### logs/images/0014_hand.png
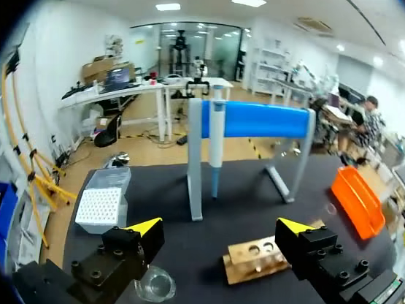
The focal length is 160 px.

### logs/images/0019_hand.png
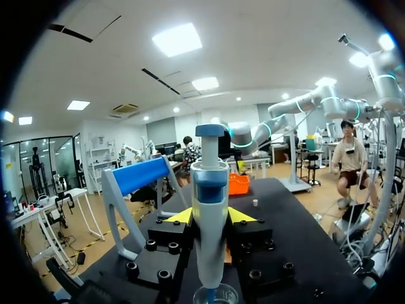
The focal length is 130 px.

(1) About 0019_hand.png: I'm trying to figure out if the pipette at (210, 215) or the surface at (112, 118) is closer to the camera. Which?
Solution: pipette at (210, 215)
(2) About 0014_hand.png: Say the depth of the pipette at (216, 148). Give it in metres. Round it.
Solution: 0.3
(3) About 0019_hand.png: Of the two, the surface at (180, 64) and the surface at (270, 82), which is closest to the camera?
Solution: surface at (180, 64)
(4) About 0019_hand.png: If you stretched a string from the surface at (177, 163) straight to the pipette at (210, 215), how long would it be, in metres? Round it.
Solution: 2.5
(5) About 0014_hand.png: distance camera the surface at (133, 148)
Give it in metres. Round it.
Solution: 1.9
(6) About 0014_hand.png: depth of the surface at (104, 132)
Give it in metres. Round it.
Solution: 1.5
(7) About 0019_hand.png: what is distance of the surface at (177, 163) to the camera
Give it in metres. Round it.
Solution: 2.5
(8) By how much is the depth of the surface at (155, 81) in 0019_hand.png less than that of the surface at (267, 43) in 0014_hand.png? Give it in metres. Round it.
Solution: 0.9
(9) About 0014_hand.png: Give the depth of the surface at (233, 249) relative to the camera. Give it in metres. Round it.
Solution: 0.2
